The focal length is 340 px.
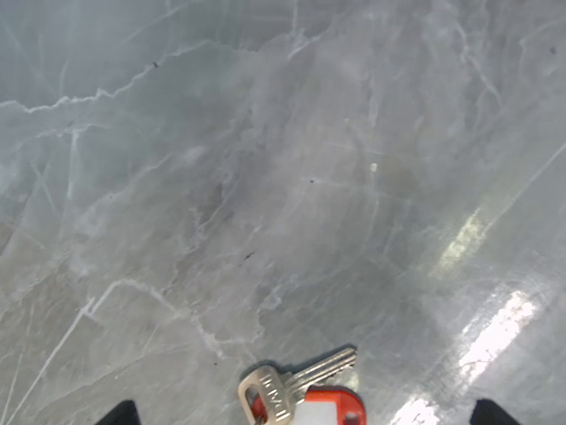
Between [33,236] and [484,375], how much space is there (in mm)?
207

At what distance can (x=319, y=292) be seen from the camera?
13.8 cm

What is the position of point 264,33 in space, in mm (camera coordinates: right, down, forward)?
(-7, -68, 140)

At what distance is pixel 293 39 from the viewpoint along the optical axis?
0.138 m

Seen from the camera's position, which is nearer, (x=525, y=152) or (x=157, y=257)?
(x=525, y=152)

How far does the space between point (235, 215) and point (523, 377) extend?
12.8cm

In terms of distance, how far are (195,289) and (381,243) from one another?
82 mm

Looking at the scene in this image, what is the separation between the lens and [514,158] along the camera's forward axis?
0.394ft

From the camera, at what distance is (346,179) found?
135 millimetres

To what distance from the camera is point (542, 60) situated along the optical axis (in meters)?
0.117

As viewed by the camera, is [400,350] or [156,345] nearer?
[400,350]

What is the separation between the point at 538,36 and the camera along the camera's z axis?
0.385 feet

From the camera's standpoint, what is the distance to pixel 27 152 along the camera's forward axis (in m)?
0.169

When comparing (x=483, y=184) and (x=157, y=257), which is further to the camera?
(x=157, y=257)

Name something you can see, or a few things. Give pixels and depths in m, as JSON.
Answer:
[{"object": "red-tagged key", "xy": [293, 396], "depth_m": 0.142}]

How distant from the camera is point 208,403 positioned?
5.96 inches

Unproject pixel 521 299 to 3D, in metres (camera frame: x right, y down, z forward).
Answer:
(0.090, 0.031, 0.121)

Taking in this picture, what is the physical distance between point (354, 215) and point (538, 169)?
0.225ft
